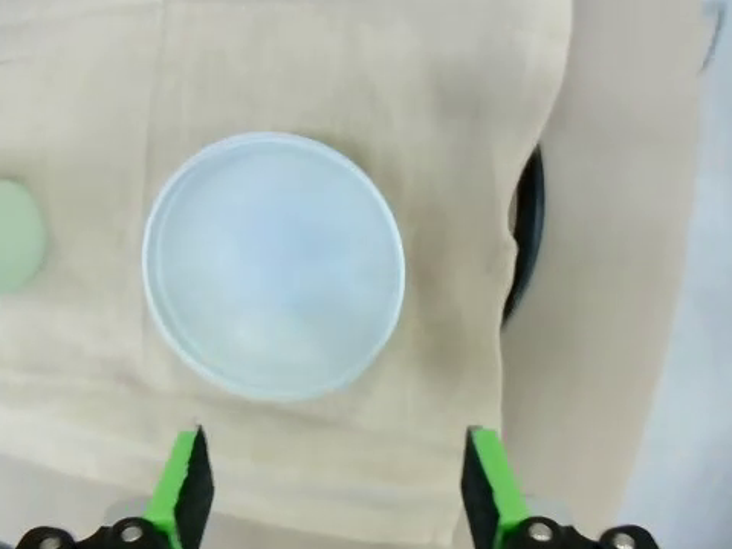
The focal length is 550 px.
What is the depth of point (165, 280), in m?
0.263
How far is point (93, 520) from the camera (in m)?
0.358
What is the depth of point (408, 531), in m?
0.316
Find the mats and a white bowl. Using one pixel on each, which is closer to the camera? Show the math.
Mats: at (527, 245), depth ≈ 23.3 cm
White bowl: at (275, 265), depth ≈ 26.1 cm
Depths: 23.3 < 26.1
Closer to the camera: mats
